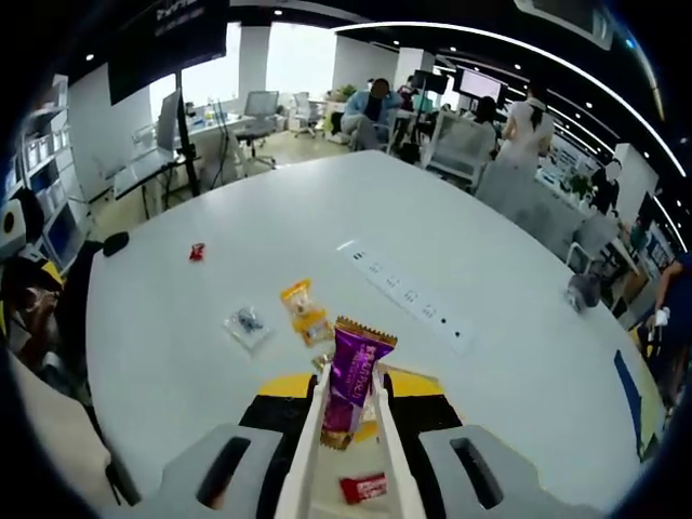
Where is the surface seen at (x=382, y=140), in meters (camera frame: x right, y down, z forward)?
(0.349, -1.404, 2.232)

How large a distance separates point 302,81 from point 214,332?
5299mm

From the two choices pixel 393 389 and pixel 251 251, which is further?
pixel 251 251

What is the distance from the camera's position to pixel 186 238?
0.423 meters

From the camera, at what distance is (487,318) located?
1.192ft

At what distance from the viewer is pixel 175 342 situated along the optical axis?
26.2cm

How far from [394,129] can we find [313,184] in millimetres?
3222

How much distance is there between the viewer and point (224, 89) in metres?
2.708

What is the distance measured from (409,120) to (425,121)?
323mm

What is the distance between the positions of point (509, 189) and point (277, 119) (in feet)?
8.239

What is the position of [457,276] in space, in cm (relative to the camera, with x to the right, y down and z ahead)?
(22.1, 1.8, 43.5)

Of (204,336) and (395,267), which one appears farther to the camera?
(395,267)

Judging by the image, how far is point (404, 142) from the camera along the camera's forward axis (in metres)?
3.484

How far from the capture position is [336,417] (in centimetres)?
11.8

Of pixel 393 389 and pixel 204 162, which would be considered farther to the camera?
pixel 204 162

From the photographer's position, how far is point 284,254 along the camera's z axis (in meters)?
0.421

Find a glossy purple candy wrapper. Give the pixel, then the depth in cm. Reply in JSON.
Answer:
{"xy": [351, 378], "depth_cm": 12.3}

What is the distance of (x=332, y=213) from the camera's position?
21.21 inches
